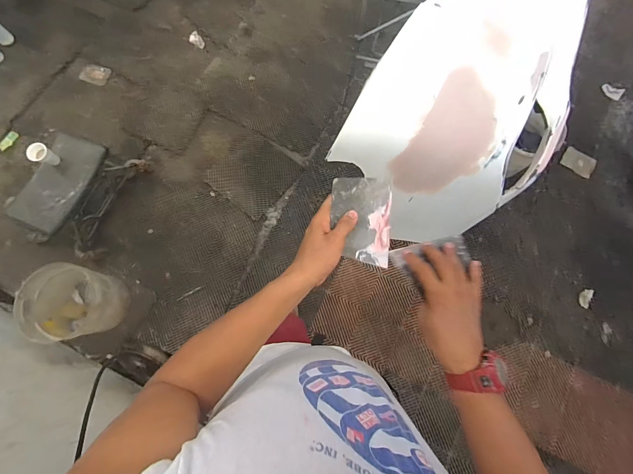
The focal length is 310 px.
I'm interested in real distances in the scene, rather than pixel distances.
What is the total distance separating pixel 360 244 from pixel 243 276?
3.839ft

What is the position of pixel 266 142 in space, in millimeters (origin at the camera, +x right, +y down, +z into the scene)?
(-283, -532, 1748)

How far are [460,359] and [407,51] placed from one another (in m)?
0.669

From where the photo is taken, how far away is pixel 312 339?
1445 millimetres

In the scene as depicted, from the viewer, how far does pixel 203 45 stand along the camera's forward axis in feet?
6.296

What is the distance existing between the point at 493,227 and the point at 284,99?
137.2 centimetres

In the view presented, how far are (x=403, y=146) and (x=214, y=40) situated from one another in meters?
1.748

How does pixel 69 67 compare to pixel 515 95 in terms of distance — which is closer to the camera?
pixel 515 95

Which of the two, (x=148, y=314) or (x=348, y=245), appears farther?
(x=148, y=314)

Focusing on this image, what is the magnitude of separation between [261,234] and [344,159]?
2.879 ft

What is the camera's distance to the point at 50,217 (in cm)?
133.9

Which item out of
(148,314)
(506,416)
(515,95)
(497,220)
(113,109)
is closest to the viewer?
(506,416)

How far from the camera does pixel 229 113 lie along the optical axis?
1796 mm

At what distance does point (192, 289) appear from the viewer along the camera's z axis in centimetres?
155.0

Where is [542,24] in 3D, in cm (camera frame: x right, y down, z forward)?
(51.6, -48.5, 70.6)

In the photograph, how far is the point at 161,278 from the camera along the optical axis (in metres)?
1.559

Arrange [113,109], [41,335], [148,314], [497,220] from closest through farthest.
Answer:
[41,335] < [148,314] < [497,220] < [113,109]

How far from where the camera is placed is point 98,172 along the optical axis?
1399 millimetres

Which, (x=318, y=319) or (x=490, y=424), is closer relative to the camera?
(x=490, y=424)

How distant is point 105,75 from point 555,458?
304.6 cm

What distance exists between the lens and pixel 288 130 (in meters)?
1.782

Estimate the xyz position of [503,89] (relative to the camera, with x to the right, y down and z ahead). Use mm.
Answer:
(433, -342, 716)

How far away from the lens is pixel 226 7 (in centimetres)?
198.9
